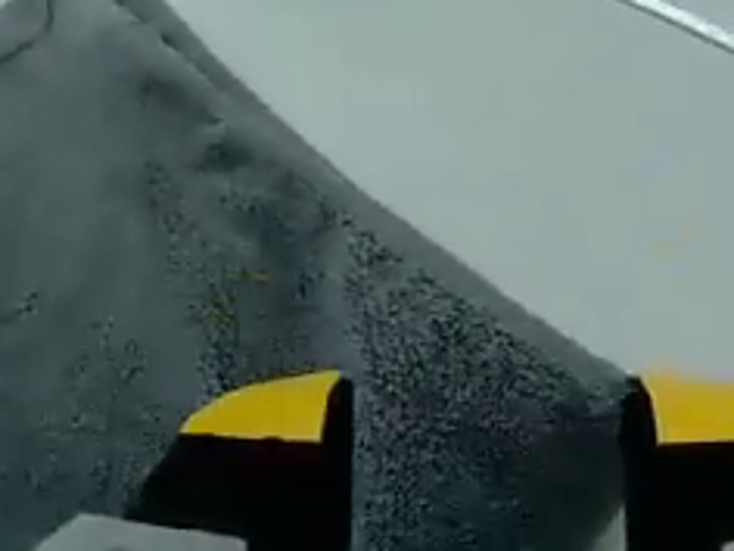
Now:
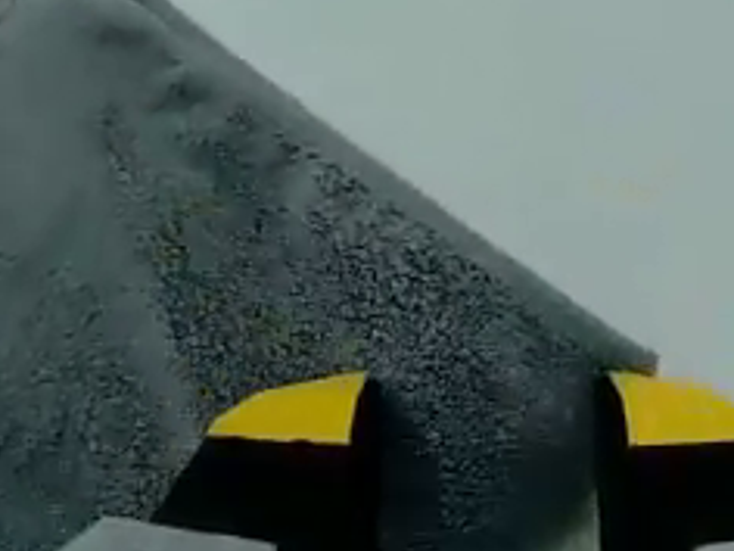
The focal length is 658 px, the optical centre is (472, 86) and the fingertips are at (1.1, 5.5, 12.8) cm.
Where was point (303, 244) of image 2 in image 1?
[338, 310]
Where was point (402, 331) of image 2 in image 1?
[428, 396]
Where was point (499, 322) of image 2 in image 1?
[524, 385]
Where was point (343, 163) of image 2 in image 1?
[377, 231]
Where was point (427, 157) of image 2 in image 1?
[457, 222]
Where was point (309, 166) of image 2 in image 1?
[344, 233]
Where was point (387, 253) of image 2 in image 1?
[415, 322]
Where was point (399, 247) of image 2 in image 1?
[427, 318]
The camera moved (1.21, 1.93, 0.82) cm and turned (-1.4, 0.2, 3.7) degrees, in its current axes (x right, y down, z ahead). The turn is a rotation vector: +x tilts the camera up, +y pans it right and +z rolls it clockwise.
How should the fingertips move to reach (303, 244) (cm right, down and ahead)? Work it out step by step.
Same point in image 1: (338, 310)
Lens distortion: too large to triangulate
Estimated depth ≈ 15.4 cm
Right of the camera ≈ -4.1 cm
Down from the camera ≈ 3.9 cm
Offset = (right, down, depth) - fingertips = (-4.1, 3.9, 15.4) - (1.1, 5.5, 12.8) = (-5.2, -1.6, 2.6) cm
Between the fingers? no
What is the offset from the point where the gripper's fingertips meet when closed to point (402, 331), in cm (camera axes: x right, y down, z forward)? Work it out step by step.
Same point in image 1: (428, 396)
Lens distortion: too large to triangulate
Estimated depth ≈ 13.4 cm
Right of the camera ≈ -1.5 cm
Down from the camera ≈ 5.3 cm
Offset = (right, down, depth) - fingertips = (-1.5, 5.3, 13.4) - (1.1, 5.5, 12.8) = (-2.6, -0.2, 0.6) cm
Between the fingers? maybe
